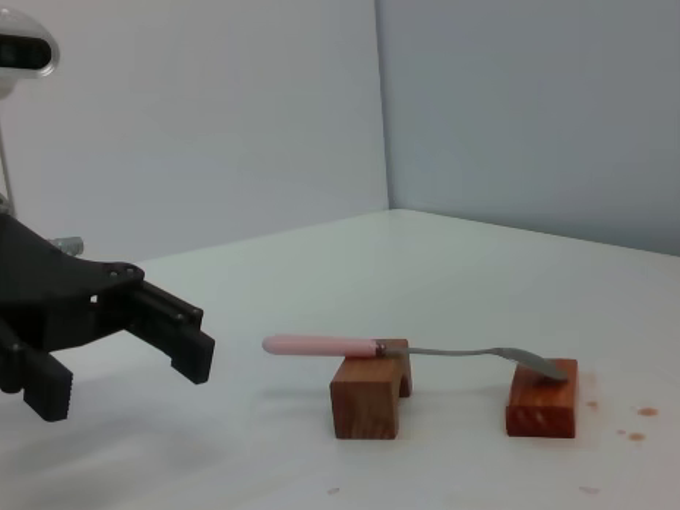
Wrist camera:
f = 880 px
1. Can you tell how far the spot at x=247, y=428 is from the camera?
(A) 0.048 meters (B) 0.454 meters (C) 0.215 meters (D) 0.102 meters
B
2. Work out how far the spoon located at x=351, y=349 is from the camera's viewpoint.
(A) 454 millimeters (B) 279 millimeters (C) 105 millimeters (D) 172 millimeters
A
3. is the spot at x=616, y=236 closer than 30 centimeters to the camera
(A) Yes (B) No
B
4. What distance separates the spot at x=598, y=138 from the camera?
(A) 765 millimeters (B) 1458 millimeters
A
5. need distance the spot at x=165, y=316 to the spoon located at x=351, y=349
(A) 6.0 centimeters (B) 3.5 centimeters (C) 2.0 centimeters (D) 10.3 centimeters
D
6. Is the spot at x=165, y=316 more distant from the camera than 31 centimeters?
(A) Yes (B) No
A
